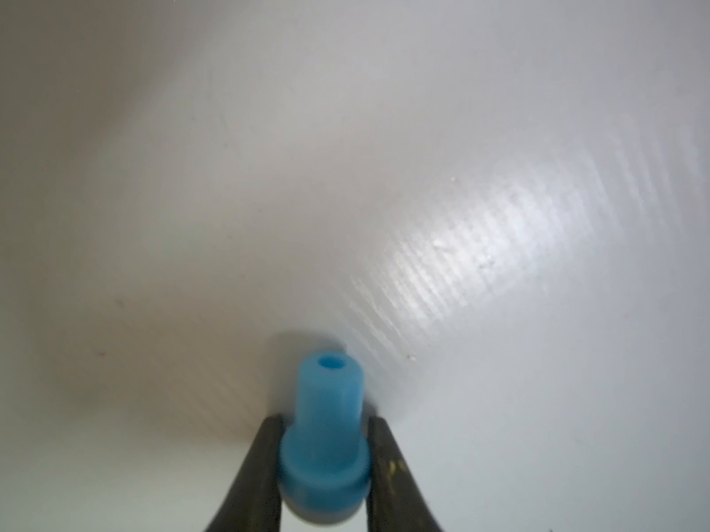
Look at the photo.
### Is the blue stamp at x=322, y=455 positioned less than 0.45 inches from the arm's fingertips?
no

